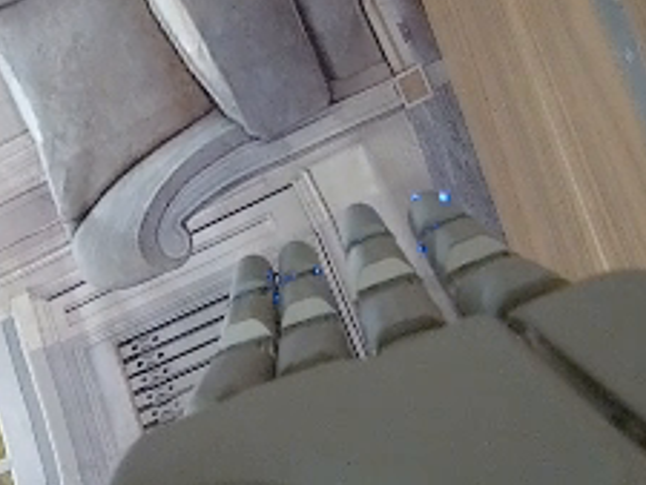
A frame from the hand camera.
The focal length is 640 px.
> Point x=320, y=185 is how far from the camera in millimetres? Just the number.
532
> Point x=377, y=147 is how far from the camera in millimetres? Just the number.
532
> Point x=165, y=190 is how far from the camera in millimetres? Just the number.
533
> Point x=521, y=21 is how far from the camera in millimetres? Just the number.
359
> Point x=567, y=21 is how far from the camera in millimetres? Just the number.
311
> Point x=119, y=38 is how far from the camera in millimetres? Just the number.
531
